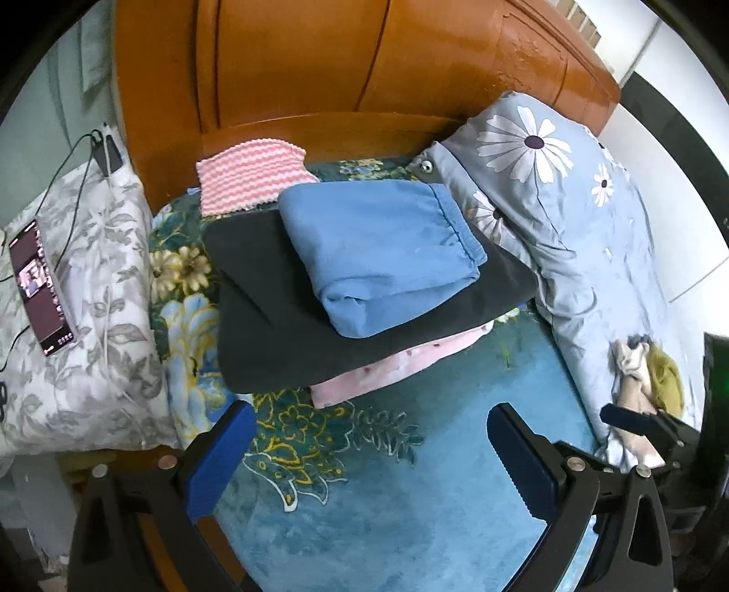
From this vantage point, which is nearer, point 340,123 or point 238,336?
point 238,336

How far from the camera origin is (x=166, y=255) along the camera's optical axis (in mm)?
351

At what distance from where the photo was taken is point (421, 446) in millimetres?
352

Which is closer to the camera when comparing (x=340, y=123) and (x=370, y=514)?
(x=370, y=514)

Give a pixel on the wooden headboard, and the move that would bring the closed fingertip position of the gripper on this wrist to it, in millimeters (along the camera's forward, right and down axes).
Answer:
(341, 77), offset (231, -47, -457)

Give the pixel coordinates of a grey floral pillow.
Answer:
(96, 291)

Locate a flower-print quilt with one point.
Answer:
(569,191)

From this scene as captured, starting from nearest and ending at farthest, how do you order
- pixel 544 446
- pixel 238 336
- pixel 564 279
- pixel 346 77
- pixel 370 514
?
pixel 544 446, pixel 238 336, pixel 370 514, pixel 346 77, pixel 564 279

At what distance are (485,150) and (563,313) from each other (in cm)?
37.0

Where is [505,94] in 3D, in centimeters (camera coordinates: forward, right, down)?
(41.7, 30.0, -48.8)

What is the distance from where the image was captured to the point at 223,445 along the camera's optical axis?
0.079 meters

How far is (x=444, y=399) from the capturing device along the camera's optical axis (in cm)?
39.0

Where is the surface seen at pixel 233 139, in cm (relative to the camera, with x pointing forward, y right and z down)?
(38.6, -23.8, -31.4)

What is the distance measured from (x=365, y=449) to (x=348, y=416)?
0.049 metres

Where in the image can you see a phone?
(38,287)

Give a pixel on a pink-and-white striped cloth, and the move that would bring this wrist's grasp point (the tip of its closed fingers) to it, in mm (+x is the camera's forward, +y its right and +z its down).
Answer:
[248,175], offset (292, -212, -284)

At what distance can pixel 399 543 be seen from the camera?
0.929 ft

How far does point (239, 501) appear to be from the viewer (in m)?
0.262

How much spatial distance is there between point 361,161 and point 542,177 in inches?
15.68

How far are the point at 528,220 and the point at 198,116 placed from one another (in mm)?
634

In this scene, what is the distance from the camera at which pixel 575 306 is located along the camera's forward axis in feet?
1.444

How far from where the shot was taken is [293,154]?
1.525ft

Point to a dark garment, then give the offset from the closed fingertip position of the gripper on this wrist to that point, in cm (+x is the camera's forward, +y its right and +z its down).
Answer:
(291, 327), offset (12.1, -6.9, -2.4)
